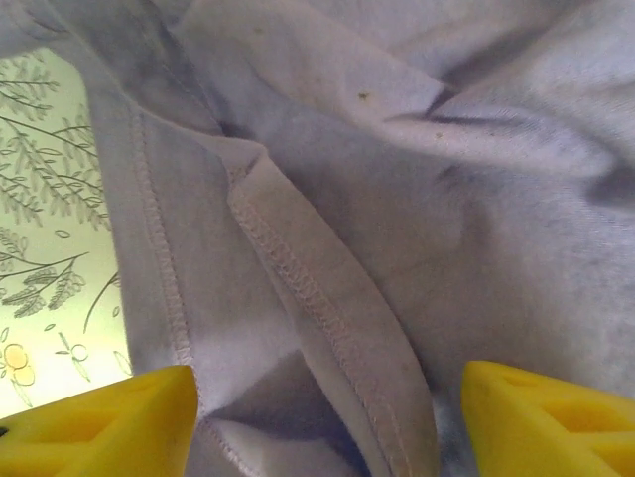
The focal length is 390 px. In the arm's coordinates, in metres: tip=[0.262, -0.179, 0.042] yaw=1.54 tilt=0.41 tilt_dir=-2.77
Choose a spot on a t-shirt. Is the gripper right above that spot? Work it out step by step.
T-shirt: at (327, 298)
Spot straight below the gripper: (333, 367)
Error right in the image ≈ -0.003 m
Error up in the image ≈ 0.017 m
Image right, in the arm's axes = (cos(yaw), sin(yaw)) = (cos(1.54), sin(1.54)) = (0.031, 1.000)
Image up, in the arm's axes = (-sin(yaw), cos(yaw)) = (-1.000, 0.031)
Move = error right × image right + error up × image up = -0.003 × (0.031, 1.000) + 0.017 × (-1.000, 0.031) = (-0.017, -0.002) m
New position = tip + move = (0.262, -0.179) + (-0.017, -0.002) = (0.245, -0.181) m
Length of the move = √((-0.017)² + (-0.002)²) = 0.017 m
Lined up (within 0.02 m)? 0.017 < 0.02, so yes
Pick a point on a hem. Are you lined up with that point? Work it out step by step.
Hem: at (164, 247)
Spot straight below the gripper: (333, 367)
Error right in the image ≈ -0.058 m
Error up in the image ≈ 0.029 m
Image right, in the arm's axes = (cos(yaw), sin(yaw)) = (cos(1.54), sin(1.54)) = (0.031, 1.000)
Image up, in the arm's axes = (-sin(yaw), cos(yaw)) = (-1.000, 0.031)
Move = error right × image right + error up × image up = -0.058 × (0.031, 1.000) + 0.029 × (-1.000, 0.031) = (-0.031, -0.057) m
New position = tip + move = (0.262, -0.179) + (-0.031, -0.057) = (0.231, -0.236) m
Length of the move = √((-0.031)² + (-0.057)²) = 0.065 m
Lined up (within 0.02 m)? 0.065 ≥ 0.02, so no
